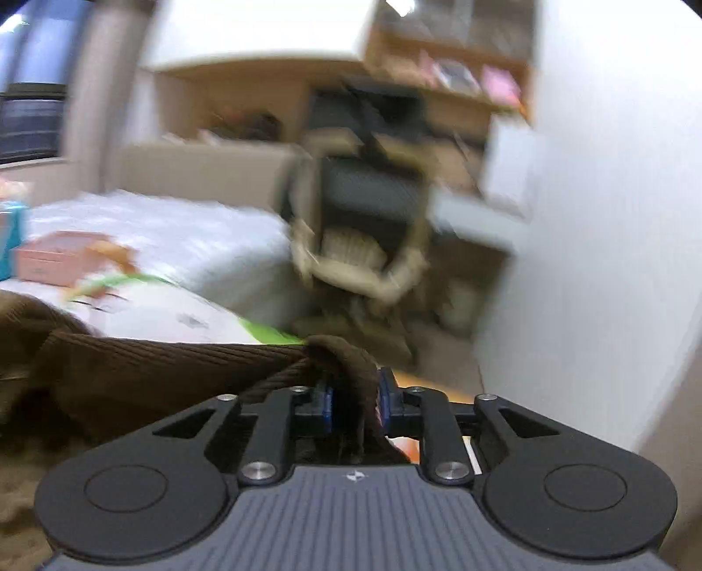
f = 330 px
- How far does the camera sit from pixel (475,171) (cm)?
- 172.3 cm
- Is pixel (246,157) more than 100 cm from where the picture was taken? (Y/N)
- Y
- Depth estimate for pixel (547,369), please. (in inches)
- 32.6 in
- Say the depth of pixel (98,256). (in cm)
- 53.2 cm
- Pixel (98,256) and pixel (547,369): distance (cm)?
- 118.6 cm
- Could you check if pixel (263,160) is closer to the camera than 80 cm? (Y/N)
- N
